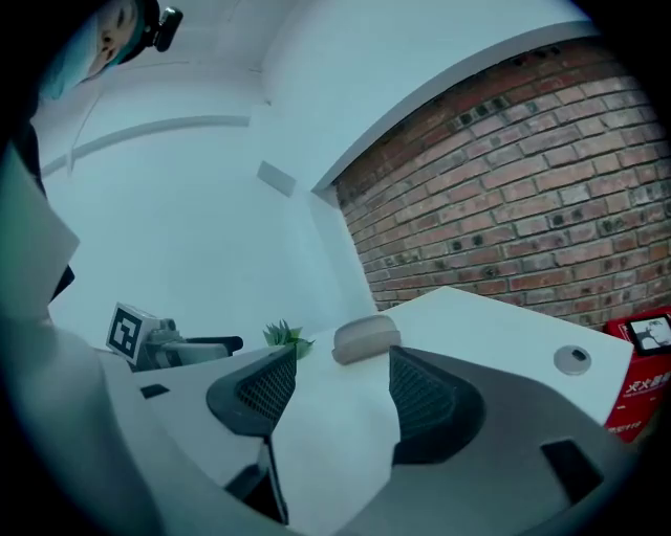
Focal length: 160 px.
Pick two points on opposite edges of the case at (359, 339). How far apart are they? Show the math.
Physical size ~ 15.0 cm
Endpoints: (333, 347), (397, 328)
Size in the image = sqrt((397 - 333)**2 + (347 - 328)**2) = 67 px
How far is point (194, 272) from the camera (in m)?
0.577
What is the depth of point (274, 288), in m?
0.767
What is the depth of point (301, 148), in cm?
76.8
